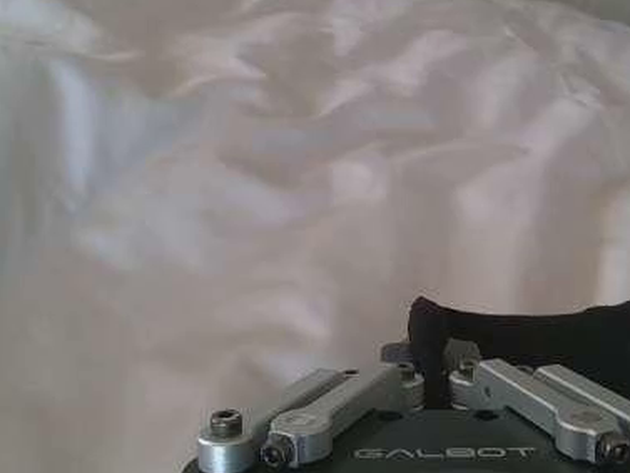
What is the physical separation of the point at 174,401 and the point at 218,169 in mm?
140

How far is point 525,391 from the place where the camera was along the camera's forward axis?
15.2cm

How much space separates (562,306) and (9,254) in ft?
0.71

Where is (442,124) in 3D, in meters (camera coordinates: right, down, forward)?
(0.087, -0.076, 0.439)

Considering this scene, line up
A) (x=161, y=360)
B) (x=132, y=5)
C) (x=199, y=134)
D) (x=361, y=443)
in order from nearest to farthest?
1. (x=361, y=443)
2. (x=161, y=360)
3. (x=199, y=134)
4. (x=132, y=5)

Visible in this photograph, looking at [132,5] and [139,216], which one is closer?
[139,216]

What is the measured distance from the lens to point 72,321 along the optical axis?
23.9cm

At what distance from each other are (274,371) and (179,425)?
39mm

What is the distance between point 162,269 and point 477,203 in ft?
0.53

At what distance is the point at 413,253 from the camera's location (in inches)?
11.66

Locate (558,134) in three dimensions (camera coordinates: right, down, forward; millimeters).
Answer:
(172, -72, 446)

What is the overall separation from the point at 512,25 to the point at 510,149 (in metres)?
0.46

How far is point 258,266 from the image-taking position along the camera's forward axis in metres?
0.28

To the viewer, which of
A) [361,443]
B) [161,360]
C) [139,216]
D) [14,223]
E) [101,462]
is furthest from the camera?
[139,216]

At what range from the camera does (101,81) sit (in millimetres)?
325

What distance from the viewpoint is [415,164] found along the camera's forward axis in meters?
0.36

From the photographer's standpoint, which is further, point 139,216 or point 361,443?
point 139,216

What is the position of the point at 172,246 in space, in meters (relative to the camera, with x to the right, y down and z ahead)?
(-0.058, 0.004, 0.284)

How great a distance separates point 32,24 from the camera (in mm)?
406

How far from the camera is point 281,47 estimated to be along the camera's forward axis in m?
0.53

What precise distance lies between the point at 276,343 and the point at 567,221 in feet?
0.58

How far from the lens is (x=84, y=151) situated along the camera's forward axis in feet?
0.99

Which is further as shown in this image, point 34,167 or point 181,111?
point 181,111
